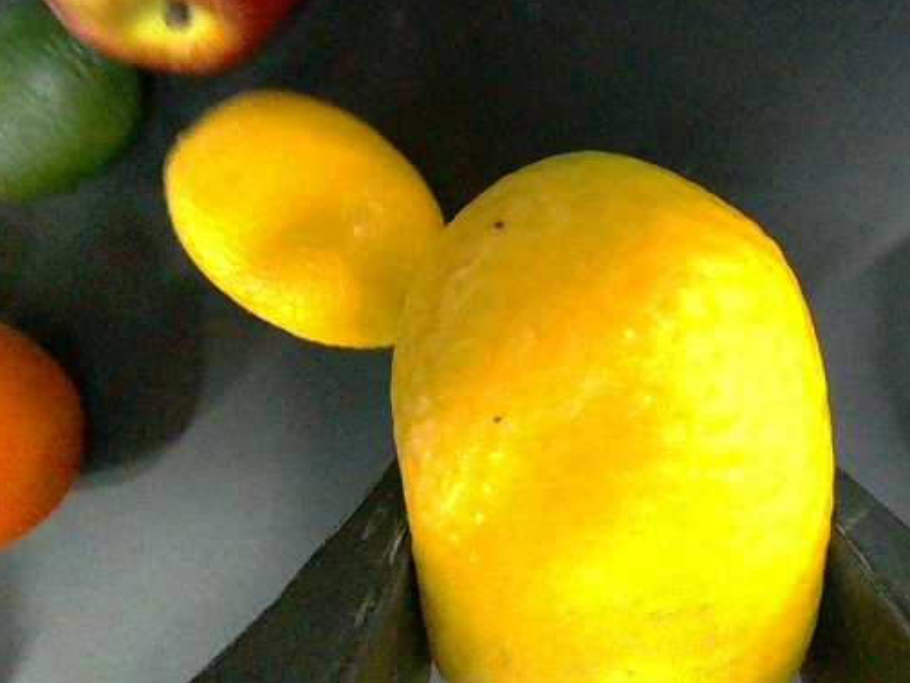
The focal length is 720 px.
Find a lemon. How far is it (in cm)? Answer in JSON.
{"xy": [614, 443], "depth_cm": 6.8}
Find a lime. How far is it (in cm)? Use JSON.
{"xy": [38, 100], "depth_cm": 22.5}
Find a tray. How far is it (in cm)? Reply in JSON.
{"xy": [687, 9], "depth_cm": 20.6}
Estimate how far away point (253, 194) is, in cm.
18.4
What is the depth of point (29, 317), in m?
0.29
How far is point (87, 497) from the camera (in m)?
0.30
